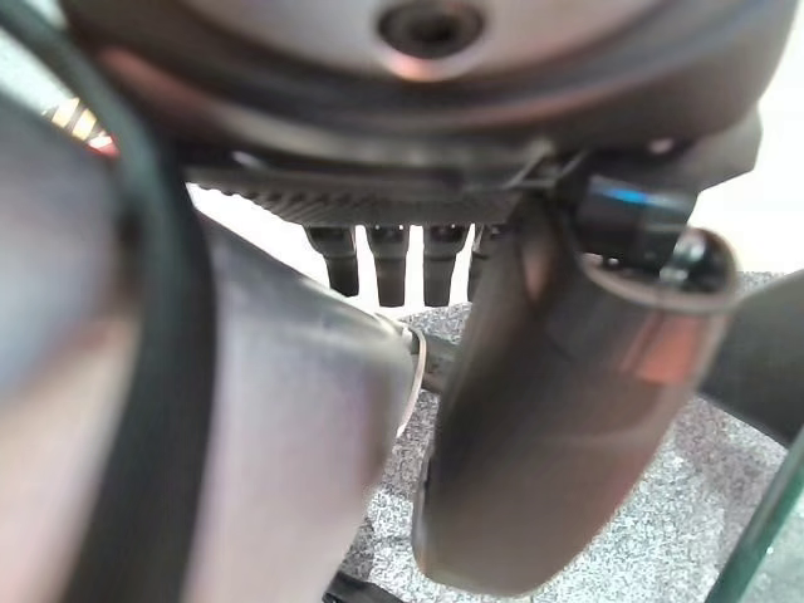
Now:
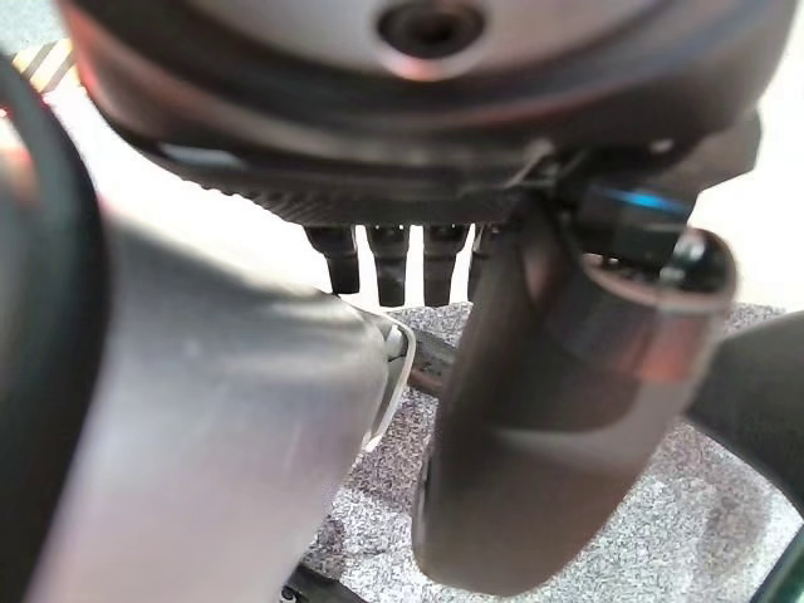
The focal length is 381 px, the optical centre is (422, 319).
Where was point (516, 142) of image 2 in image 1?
on the gripper
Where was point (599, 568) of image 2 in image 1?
[629, 548]
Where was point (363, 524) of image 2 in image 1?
[392, 527]
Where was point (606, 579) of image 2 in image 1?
[636, 558]
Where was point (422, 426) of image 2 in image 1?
hidden
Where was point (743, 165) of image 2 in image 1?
on the gripper
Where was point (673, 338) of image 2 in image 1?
on the gripper
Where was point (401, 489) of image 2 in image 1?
hidden
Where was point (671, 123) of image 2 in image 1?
on the gripper
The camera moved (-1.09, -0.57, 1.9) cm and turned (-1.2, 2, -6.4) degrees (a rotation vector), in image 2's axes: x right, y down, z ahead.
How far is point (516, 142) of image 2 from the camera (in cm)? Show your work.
Match in image 1: it moves with the camera, so can't triangulate
Estimated depth ≈ 5.2 cm
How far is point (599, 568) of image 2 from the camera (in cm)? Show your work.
Match in image 1: (629, 548)
Lens distortion: small
Corrected for the turn = (629, 548) rotated by (1.2, -2, 6.4) degrees = (584, 554)
Disparity in x = 584 − 599 = -15 px
Pixels from centre = 584 − 422 = 162 px
Depth = (focal length × move right − pixels from centre × move ahead) ÷ disparity = (381 × (-1.09) − 162 × 1.9) ÷ (-15) = (-415.29 − 307.8) ÷ (-15) = -723.09 ÷ (-15) = 48.2 cm
